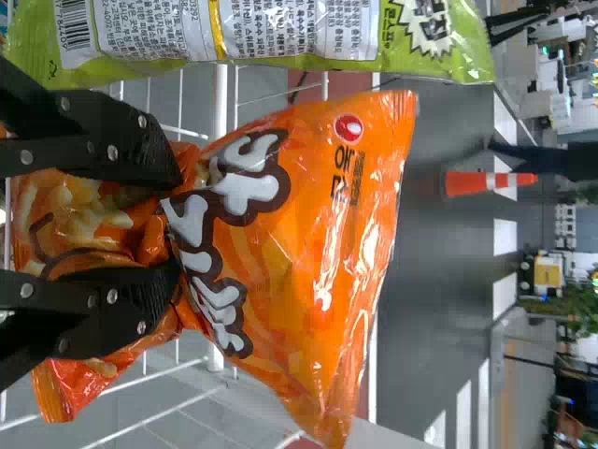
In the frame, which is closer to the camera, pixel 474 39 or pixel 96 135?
pixel 96 135

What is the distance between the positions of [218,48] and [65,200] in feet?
0.308

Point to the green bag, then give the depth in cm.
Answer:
[439, 41], 17.6 cm

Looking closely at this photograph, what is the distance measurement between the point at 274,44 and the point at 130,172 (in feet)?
0.289

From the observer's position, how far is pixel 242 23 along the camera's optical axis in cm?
16.4

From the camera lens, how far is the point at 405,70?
180mm

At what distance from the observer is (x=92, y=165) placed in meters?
0.121

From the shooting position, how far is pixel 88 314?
117 mm

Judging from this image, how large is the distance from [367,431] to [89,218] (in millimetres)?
173

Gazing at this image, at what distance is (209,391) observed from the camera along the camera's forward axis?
24.5 cm

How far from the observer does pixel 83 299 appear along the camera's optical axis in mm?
114

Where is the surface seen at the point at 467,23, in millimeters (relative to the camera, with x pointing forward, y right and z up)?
(183, 82, 100)

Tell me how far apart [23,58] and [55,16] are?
2.9 centimetres

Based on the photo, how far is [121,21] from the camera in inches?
6.41

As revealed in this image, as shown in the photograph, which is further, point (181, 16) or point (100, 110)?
point (181, 16)

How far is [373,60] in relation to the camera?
0.577 feet

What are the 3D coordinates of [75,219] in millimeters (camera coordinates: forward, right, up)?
(145, -90, 1)
